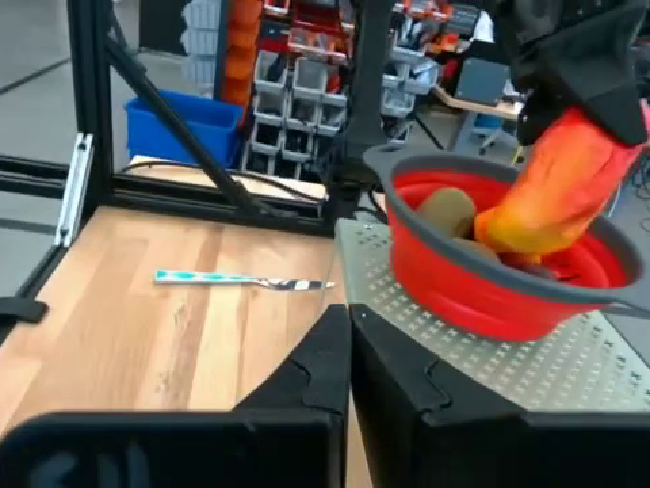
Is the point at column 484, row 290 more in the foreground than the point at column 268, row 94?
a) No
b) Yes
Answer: b
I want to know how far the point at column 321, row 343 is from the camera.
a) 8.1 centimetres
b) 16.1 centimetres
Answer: a
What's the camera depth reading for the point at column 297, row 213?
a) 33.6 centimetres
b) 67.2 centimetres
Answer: b
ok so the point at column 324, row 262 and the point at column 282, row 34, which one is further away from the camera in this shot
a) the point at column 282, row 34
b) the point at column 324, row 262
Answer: a
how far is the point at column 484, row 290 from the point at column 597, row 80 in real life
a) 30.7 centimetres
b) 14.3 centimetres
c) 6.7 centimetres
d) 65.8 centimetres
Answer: b
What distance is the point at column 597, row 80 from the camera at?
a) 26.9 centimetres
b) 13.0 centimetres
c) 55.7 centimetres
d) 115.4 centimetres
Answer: a
